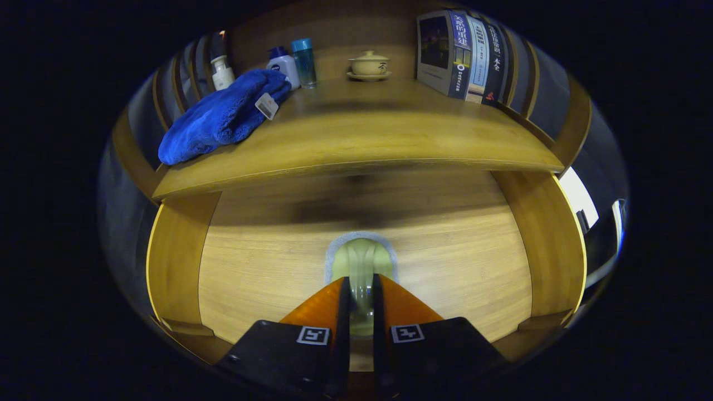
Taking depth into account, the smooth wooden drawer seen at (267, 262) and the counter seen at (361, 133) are 20.4 centimetres apart.
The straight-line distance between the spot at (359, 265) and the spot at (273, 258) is 12.6 centimetres.
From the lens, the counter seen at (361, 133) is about 14.5 centimetres away.
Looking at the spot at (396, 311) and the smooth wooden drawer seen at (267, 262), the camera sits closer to the spot at (396, 311).
